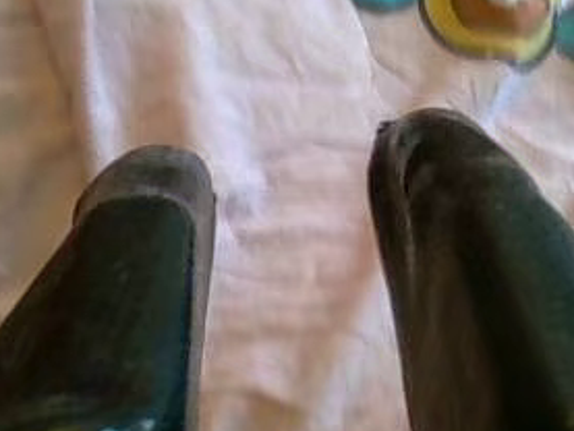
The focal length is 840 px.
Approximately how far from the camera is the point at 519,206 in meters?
0.08

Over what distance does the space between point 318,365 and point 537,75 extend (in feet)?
0.53

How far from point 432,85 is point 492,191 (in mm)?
272

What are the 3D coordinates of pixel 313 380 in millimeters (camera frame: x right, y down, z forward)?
(8, 56, 277)

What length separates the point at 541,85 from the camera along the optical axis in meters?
0.35

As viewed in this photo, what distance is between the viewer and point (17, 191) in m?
0.29

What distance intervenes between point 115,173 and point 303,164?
0.22 metres

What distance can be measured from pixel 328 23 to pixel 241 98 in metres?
0.06

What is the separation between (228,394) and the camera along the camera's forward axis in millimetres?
275

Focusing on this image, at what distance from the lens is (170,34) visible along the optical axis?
12.15 inches

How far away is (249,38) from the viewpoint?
326 mm

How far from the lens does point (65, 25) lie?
0.29m

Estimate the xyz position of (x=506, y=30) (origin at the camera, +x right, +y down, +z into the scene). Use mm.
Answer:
(94, -80, 361)

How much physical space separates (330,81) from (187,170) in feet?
0.80

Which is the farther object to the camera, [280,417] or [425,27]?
[425,27]

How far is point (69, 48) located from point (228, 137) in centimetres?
6.4

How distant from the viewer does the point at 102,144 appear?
0.29m

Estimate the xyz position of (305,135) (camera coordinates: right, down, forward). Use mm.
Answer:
(6, -30, 319)

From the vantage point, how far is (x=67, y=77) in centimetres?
29.2
